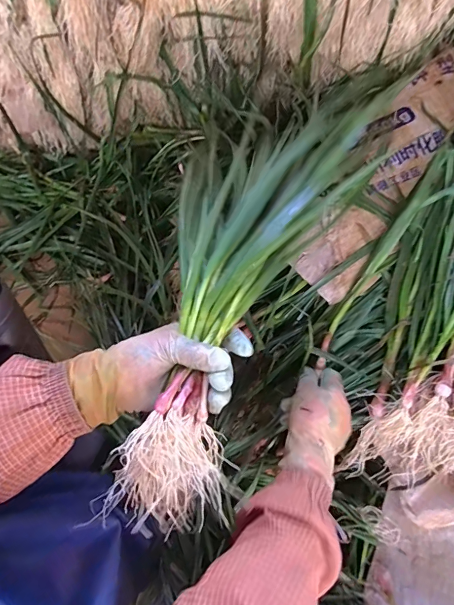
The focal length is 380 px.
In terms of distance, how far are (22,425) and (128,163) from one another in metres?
0.554

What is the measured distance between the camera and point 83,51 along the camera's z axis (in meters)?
0.583

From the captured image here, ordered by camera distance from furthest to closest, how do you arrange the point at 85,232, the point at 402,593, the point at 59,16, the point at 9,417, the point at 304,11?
the point at 85,232
the point at 59,16
the point at 304,11
the point at 402,593
the point at 9,417

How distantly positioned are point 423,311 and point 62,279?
0.635 m

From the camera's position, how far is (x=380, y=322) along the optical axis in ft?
1.599

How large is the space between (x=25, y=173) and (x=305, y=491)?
0.795m

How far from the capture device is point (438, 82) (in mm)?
514

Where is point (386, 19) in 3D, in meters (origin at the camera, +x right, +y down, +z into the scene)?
(0.211, -0.373, 0.508)

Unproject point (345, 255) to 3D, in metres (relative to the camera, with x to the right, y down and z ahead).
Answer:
(0.148, -0.058, 0.476)

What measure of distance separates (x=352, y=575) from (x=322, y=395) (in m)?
0.229

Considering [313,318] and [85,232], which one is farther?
[85,232]

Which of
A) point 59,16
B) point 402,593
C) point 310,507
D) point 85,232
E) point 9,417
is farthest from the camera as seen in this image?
point 85,232

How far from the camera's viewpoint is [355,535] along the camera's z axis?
46.8cm

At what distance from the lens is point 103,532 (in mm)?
431

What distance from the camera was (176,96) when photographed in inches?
25.72

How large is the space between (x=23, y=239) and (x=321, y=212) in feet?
2.076

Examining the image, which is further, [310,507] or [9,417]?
[310,507]

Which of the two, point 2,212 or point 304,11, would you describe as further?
point 2,212

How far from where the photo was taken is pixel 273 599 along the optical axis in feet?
0.914

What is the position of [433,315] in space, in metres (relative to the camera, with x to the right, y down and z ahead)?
(0.235, 0.015, 0.434)

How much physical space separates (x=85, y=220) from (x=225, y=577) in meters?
0.657

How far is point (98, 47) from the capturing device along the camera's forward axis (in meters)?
0.579

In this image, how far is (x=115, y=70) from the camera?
61.4 centimetres
